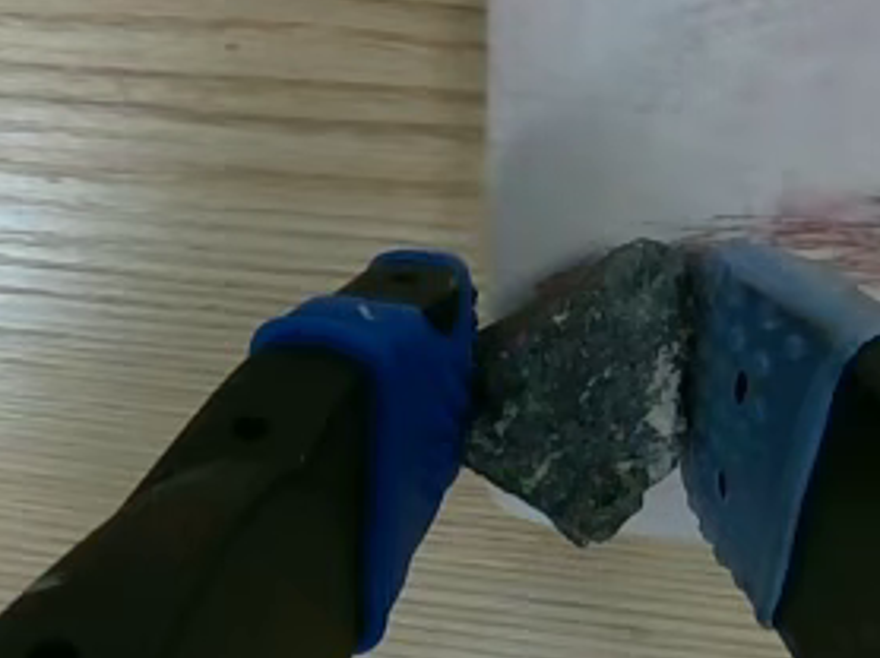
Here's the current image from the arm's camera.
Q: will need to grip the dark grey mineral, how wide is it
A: The dark grey mineral is approximately 0.8in in width.
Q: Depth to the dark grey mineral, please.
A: From where the picture was taken, the dark grey mineral is about 5.1in away.
